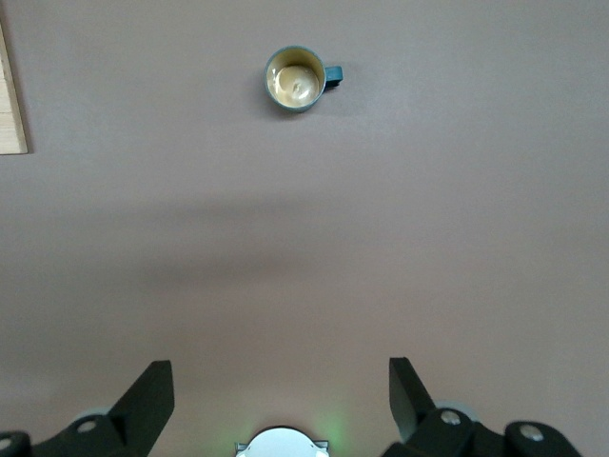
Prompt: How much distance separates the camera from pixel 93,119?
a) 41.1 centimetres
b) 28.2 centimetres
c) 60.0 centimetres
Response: c) 60.0 centimetres

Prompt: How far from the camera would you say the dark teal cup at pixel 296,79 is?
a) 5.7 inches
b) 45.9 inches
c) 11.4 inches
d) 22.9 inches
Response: d) 22.9 inches

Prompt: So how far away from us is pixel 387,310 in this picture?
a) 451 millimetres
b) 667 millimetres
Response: b) 667 millimetres

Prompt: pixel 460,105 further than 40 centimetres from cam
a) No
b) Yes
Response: b) Yes

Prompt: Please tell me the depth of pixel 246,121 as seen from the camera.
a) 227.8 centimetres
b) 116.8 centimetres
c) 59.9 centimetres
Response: c) 59.9 centimetres

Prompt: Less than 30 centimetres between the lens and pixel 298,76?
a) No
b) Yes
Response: a) No

